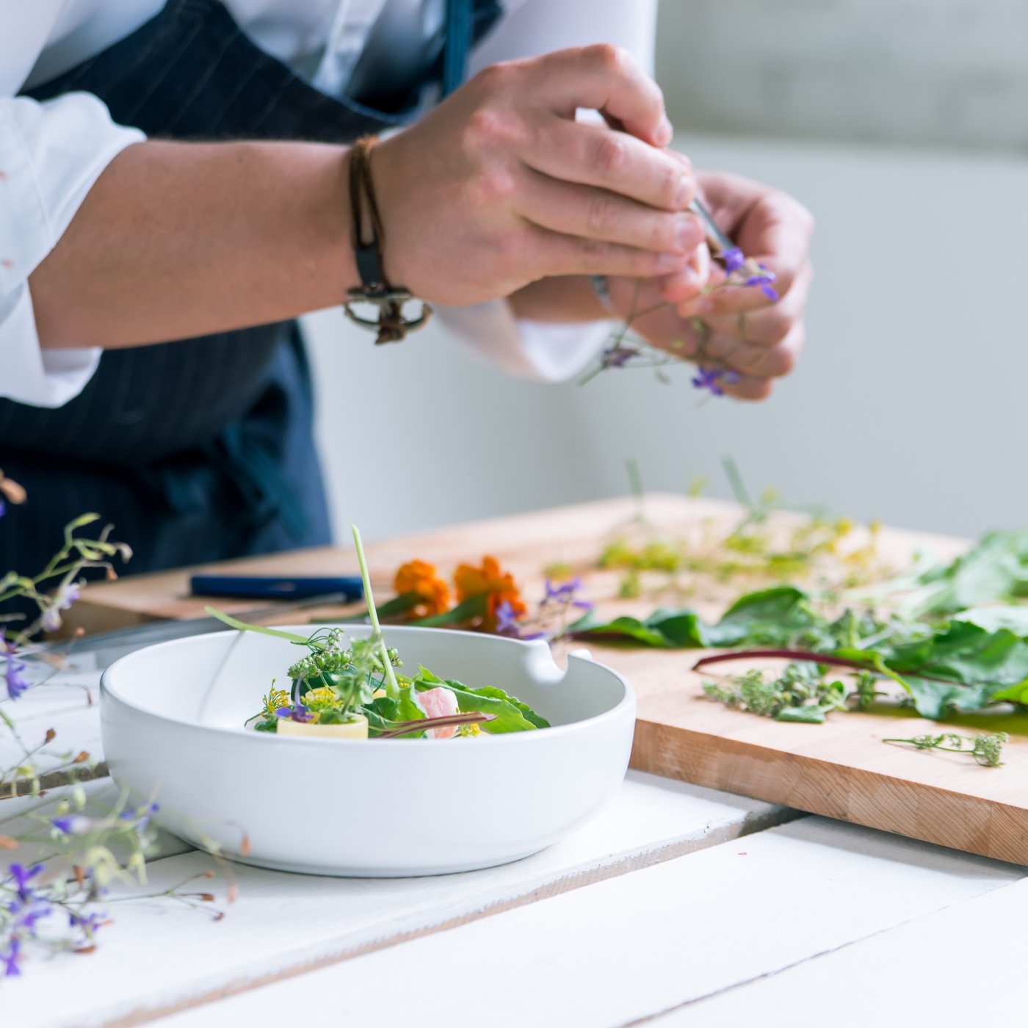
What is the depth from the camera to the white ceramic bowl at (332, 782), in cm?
82.3
